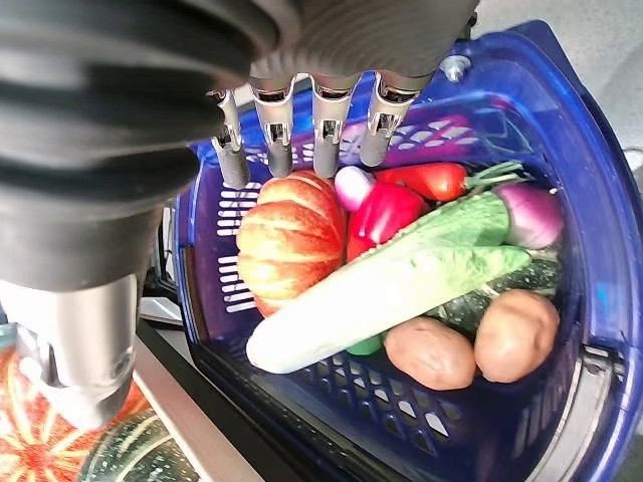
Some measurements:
From where the camera stands, is the spot at (390, 331) or the spot at (538, 81) closer? Reply in plain English.
Answer: the spot at (538, 81)
What depth does the camera see the spot at (416, 206) at? Measure in centimetres. Reply in plain English.
Answer: 34.6 cm from the camera.
Depth reading at the spot at (360, 419)? Measure in centimetres. Reply in plain English.
Answer: Its depth is about 32.4 cm.
Could you estimate how far the spot at (315, 88) is from the camera? Measure in centimetres. Reply in plain English.
Answer: It's roughly 12.9 cm from the lens.
how far away is the spot at (599, 163) from the camera in this shot
Measure in centimetres. Reply in plain English.
Answer: The spot at (599, 163) sits about 15.0 cm away.
Tell me how far into the scene the spot at (413, 307) sits, measured from the camera. Measure in centimetres. Reply in plain English.
Answer: Maybe 29.1 cm.
